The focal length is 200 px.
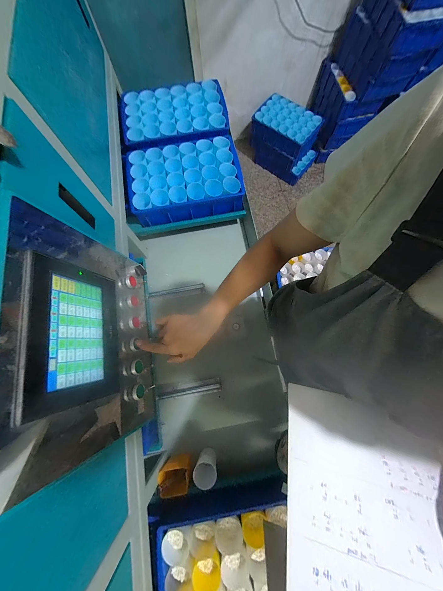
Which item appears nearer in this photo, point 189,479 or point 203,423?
point 189,479

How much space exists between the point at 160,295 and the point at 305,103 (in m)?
1.950

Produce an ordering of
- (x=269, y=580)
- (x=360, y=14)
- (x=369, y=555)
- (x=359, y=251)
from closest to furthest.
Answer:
(x=359, y=251)
(x=369, y=555)
(x=269, y=580)
(x=360, y=14)

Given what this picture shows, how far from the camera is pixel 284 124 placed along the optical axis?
1.241 metres

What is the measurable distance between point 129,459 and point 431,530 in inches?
19.75

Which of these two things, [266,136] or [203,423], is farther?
[266,136]

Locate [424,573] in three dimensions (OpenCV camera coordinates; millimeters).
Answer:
(222, 304, 222)

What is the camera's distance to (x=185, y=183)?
0.718 metres

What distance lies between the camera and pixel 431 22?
98.1 cm

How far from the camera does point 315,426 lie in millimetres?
326

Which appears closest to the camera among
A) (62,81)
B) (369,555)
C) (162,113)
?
(369,555)

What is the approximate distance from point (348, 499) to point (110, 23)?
1960 millimetres

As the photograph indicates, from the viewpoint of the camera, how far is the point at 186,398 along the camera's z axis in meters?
0.675

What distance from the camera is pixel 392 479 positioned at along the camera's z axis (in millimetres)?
279

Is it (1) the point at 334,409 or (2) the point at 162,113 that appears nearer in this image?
(1) the point at 334,409

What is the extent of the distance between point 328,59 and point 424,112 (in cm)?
183.2

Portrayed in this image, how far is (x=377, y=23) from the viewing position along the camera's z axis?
99.7 centimetres

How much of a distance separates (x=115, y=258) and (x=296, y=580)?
0.536 metres

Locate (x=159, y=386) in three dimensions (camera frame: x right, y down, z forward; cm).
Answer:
(-20.9, 30.6, 68.2)

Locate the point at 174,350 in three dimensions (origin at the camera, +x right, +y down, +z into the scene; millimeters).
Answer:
(-89, 104, 383)

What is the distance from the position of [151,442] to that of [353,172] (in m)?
0.744

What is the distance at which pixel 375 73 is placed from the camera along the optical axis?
111.6 cm

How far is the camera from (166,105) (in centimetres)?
81.9
